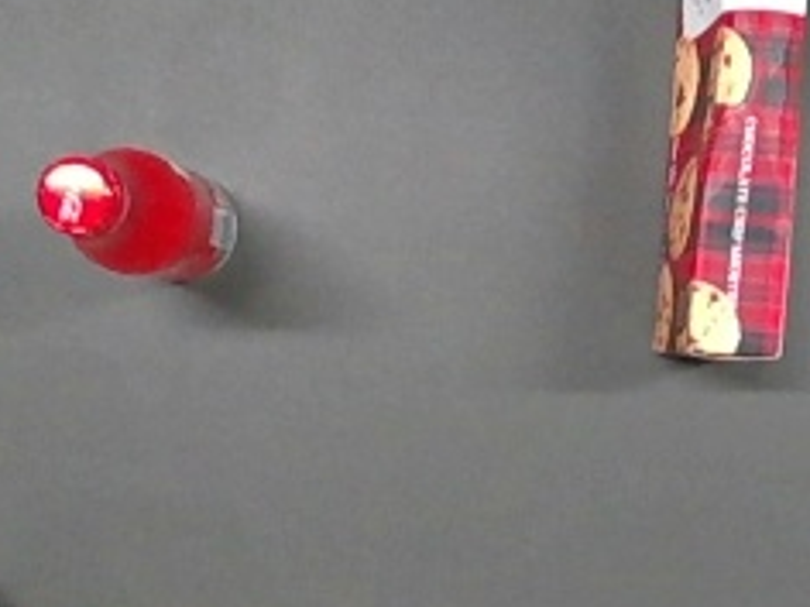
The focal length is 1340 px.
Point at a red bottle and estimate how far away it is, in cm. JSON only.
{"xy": [142, 217], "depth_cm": 49.7}
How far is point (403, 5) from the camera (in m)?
0.64
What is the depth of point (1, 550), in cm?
66.7
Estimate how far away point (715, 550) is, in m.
0.66
